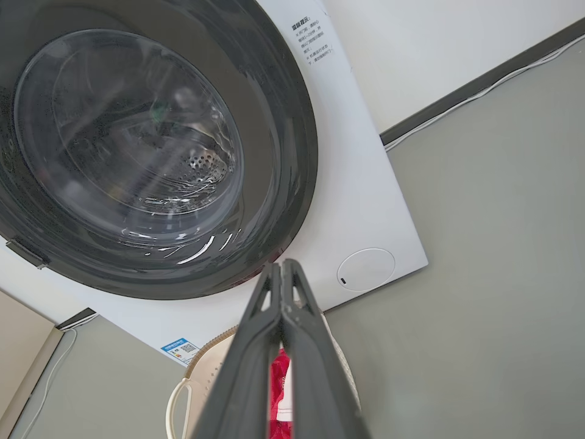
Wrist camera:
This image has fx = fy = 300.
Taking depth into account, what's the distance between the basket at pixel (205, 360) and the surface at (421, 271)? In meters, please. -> 0.450 m.
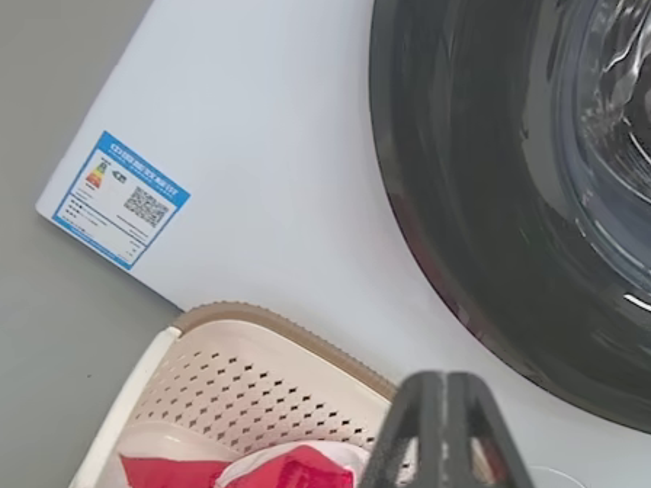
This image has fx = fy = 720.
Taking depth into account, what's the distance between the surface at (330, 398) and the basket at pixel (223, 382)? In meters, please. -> 0.079 m.
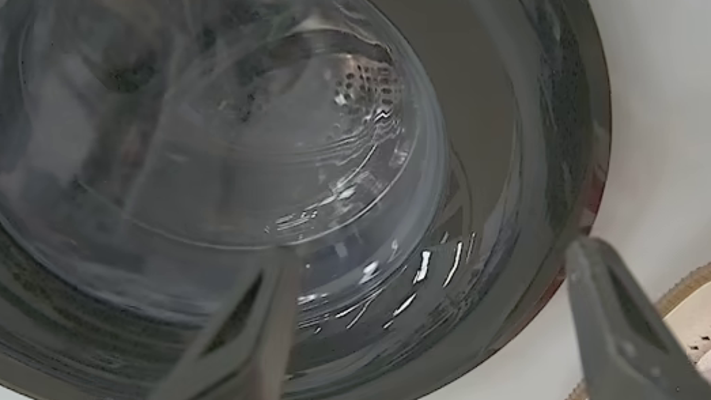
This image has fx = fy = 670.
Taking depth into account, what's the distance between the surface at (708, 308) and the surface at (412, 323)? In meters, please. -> 0.211 m.
